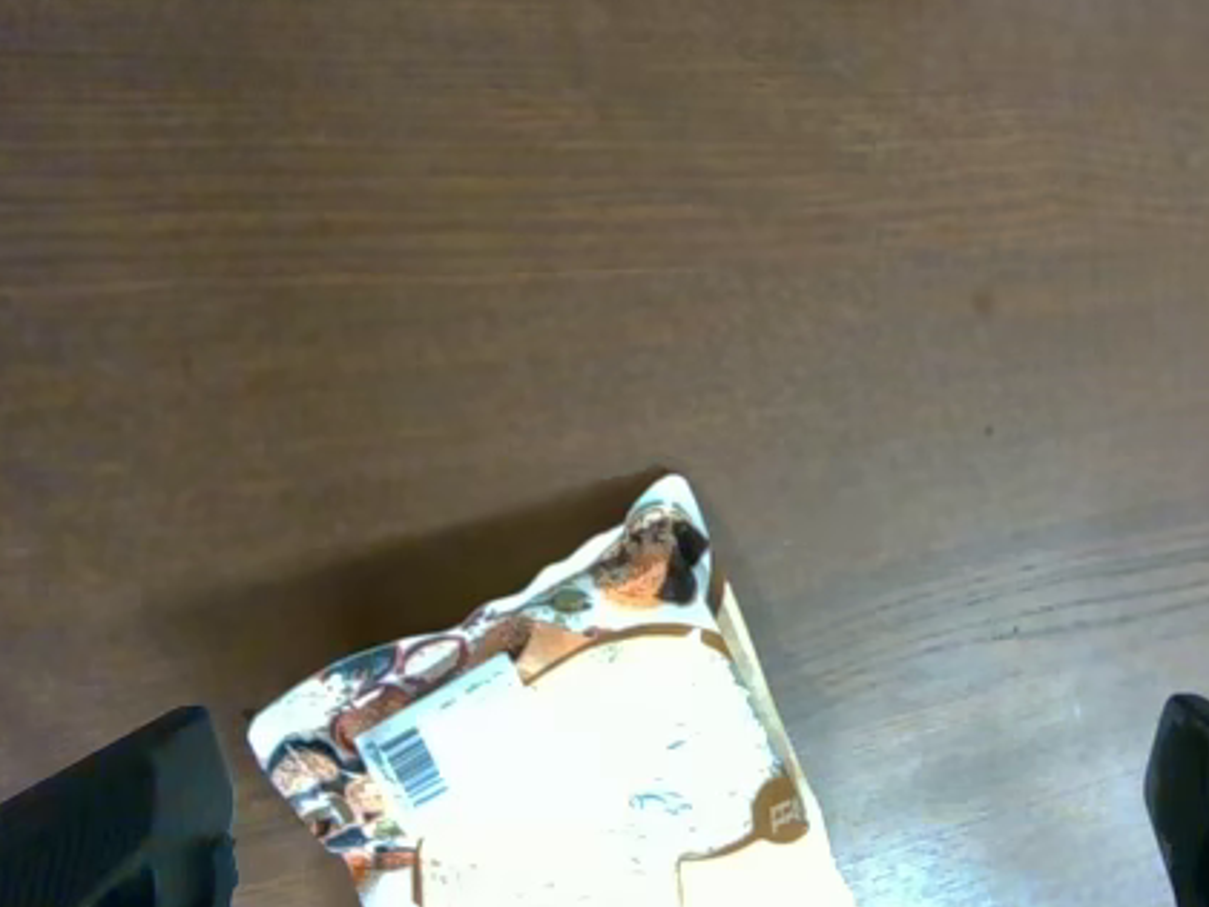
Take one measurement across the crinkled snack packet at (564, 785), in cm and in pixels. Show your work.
Real span ≈ 14.3 cm
Edge pixels: (351, 871), (770, 704)
Apparent span = √((770 - 351)² + (871 - 704)²) = 451 px
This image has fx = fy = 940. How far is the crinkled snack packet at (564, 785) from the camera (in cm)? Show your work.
Depth = focal length · real span / apparent span = 940 · 14.3 / 451 = 29.8 cm
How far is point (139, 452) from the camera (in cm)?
27.1
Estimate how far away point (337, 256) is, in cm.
28.8
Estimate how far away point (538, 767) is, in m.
0.290
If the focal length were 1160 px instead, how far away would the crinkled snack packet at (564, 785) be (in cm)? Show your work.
Depth = focal length · real span / apparent span = 1160 · 14.3 / 451 = 36.8 cm
